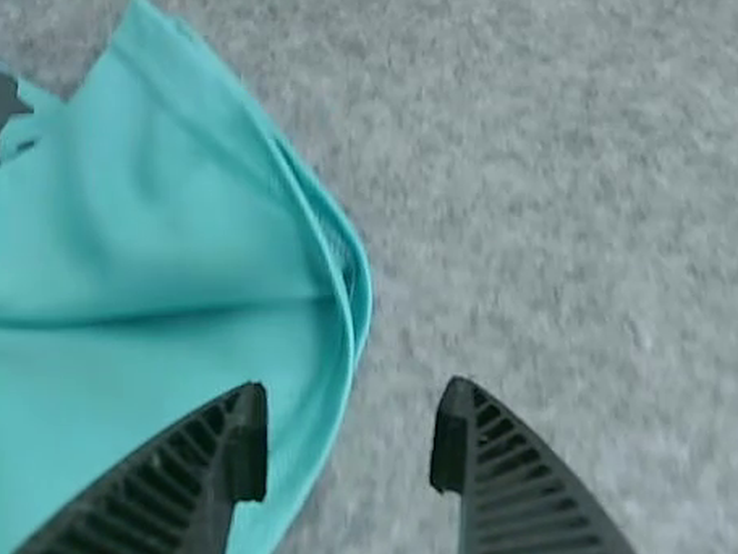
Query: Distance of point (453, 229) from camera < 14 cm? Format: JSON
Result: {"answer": false}
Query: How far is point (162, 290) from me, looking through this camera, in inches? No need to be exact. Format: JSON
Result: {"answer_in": 9}
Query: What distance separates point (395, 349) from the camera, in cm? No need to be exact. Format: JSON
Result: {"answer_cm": 24}
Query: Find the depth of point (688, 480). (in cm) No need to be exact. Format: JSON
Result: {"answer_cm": 23}
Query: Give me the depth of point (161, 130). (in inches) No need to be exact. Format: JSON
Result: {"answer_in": 9}
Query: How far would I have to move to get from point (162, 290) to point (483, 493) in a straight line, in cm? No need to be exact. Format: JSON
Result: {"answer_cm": 15}
